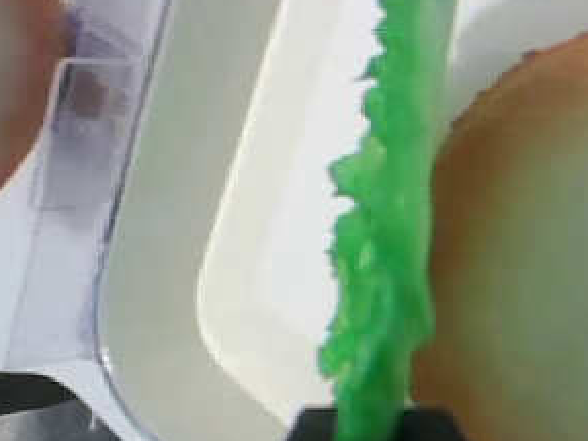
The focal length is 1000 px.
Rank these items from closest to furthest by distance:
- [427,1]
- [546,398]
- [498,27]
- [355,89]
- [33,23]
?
[427,1], [546,398], [498,27], [355,89], [33,23]

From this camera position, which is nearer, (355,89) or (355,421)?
(355,421)

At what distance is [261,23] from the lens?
233mm

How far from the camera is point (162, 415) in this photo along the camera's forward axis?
244mm

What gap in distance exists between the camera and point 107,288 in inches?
9.61

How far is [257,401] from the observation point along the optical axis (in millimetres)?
249

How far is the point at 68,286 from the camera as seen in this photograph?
0.275 m

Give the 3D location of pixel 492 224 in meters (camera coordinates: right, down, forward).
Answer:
(0.036, 0.001, 0.178)

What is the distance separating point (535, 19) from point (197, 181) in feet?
0.306

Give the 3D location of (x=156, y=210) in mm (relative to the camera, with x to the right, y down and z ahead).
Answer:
(-33, -2, 243)

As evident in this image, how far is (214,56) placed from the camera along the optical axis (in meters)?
0.231

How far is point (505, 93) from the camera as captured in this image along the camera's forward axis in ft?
0.575

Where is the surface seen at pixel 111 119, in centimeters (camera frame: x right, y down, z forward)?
(-4.7, -2.6, 26.5)

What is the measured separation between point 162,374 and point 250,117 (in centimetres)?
6.8

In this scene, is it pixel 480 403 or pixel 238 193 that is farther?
pixel 238 193

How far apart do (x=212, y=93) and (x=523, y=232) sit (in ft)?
0.298

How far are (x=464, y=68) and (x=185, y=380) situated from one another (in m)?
0.107

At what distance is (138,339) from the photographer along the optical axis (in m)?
0.251

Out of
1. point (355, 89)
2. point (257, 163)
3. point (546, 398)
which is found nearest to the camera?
point (546, 398)

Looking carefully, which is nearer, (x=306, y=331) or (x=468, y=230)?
(x=468, y=230)

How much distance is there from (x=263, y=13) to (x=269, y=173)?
0.037m

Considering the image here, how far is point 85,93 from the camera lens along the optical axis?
27.2 centimetres

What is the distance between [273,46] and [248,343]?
73mm
